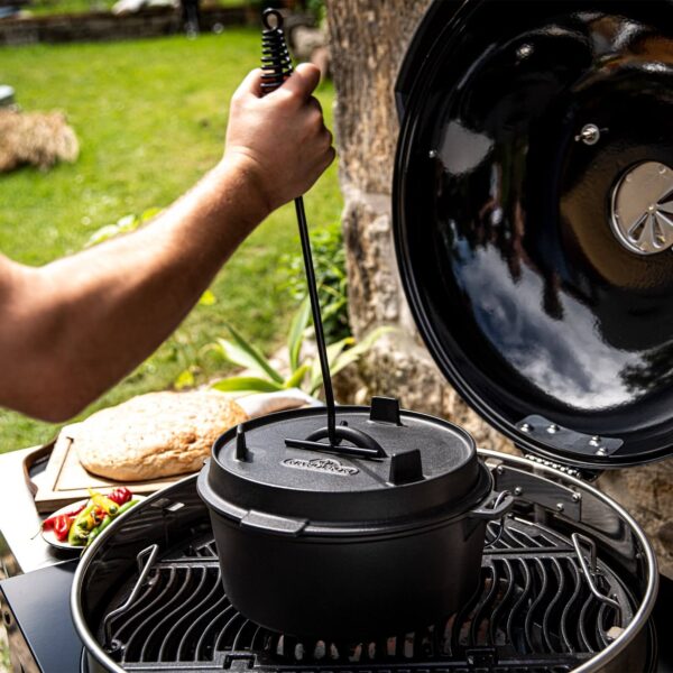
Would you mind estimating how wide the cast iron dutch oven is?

0.28 metres.

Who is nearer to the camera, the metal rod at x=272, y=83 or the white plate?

The metal rod.

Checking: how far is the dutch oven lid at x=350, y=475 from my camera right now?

1.32 metres.

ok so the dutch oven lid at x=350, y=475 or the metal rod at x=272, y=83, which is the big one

The metal rod.

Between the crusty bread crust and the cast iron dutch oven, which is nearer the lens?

The cast iron dutch oven.

